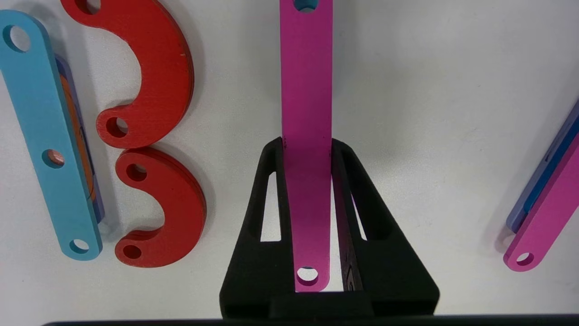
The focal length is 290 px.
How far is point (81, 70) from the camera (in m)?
0.128
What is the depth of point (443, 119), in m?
0.141
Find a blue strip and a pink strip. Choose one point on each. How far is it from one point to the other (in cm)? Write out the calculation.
Blue strip: at (45, 136), depth ≈ 12.7 cm
Pink strip: at (306, 136), depth ≈ 11.4 cm
Gap across the image ≈ 11.4 cm
Depth gap = 12.7 - 11.4 = 1.3 cm
Total distance = √(gap across the image² + depth gap²) = √(11.4² + 1.3²) = 11.5 cm
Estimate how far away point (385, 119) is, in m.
0.141
